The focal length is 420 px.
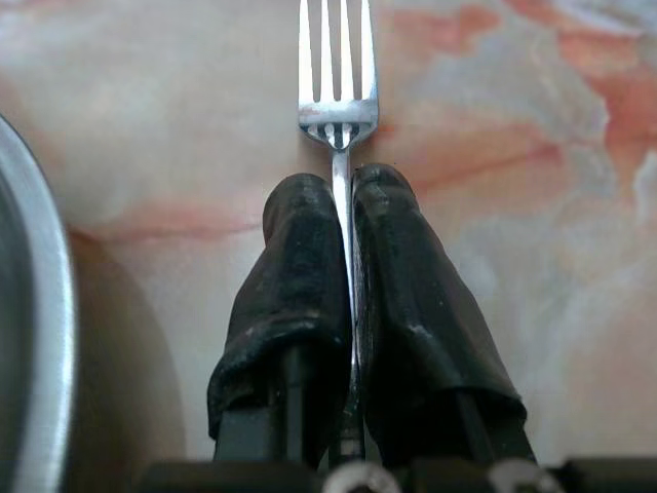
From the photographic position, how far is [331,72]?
138 millimetres

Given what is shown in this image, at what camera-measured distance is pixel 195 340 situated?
0.303 ft

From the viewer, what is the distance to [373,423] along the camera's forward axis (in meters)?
0.07

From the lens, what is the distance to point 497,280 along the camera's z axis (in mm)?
105

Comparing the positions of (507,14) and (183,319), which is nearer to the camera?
(183,319)

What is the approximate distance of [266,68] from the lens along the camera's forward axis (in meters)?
0.14

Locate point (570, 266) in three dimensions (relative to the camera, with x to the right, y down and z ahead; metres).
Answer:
(0.065, 0.008, 0.109)

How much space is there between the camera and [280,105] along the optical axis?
132 millimetres

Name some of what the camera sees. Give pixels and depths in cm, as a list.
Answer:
- silver fork (339,112): 13.0 cm

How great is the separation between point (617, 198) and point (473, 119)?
5.0 cm

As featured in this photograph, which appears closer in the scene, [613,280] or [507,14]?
[613,280]

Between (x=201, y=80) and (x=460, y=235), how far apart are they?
9.9 centimetres

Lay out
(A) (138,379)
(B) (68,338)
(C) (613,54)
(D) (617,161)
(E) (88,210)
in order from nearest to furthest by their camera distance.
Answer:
(B) (68,338) < (A) (138,379) < (E) (88,210) < (D) (617,161) < (C) (613,54)

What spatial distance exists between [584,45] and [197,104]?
0.15 metres

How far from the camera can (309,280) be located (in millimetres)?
66

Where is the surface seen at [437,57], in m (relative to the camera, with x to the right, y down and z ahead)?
(0.042, -0.068, 0.154)

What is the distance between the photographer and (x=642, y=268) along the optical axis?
0.359 ft

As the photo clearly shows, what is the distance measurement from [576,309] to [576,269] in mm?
12
